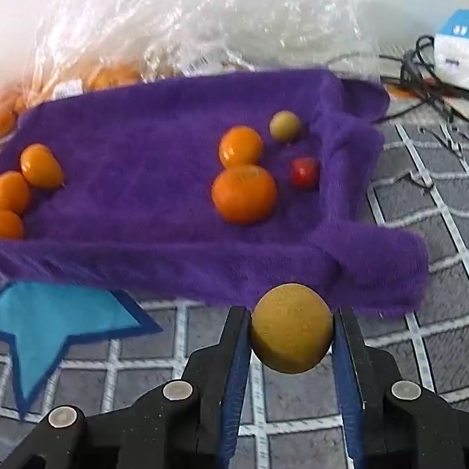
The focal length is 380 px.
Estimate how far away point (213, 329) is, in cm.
20.6
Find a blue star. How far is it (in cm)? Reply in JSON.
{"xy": [38, 318], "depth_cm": 21.5}
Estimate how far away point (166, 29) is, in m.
0.40
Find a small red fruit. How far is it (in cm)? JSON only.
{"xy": [302, 167], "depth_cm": 25.9}
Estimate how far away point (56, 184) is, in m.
0.29
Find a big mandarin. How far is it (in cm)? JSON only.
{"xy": [244, 192], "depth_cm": 23.6}
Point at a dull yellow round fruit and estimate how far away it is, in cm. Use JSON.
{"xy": [292, 320], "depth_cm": 10.4}
